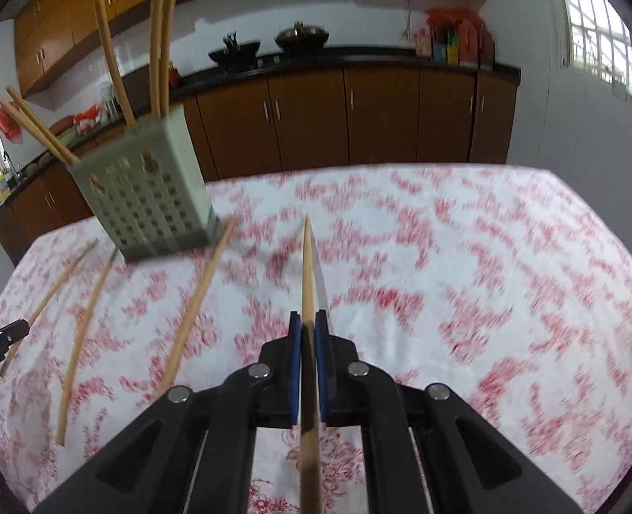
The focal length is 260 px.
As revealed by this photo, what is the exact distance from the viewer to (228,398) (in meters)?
0.063

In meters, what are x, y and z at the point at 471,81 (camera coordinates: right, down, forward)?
(0.880, -0.974, 1.019)

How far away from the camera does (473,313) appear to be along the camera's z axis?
17.3 cm

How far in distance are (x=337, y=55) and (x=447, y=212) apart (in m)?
1.681

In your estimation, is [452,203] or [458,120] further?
[458,120]

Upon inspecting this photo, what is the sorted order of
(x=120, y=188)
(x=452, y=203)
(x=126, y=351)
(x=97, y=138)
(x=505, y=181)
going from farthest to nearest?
(x=97, y=138) > (x=505, y=181) > (x=452, y=203) > (x=120, y=188) > (x=126, y=351)

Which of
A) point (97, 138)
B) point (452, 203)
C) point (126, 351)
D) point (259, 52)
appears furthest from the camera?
point (259, 52)

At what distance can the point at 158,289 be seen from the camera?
21.8 cm

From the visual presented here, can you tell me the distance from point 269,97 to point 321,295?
1.220 m

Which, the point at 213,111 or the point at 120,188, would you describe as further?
the point at 213,111

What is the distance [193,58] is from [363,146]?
1.315 meters

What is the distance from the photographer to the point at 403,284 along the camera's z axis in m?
0.203

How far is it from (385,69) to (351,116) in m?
0.321

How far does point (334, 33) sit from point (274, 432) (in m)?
1.934

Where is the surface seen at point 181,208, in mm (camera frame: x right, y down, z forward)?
(-129, -47, 224)

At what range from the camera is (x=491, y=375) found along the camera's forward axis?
5.32 inches

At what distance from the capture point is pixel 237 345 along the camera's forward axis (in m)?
0.174

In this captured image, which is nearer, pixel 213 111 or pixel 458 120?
pixel 213 111

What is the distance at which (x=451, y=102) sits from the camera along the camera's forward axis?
1120mm

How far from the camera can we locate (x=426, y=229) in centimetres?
25.1

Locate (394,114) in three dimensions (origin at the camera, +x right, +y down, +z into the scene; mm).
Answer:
(420, -746, 1186)

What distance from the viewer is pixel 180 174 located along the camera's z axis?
0.656 feet

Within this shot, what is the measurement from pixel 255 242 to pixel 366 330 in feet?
0.464
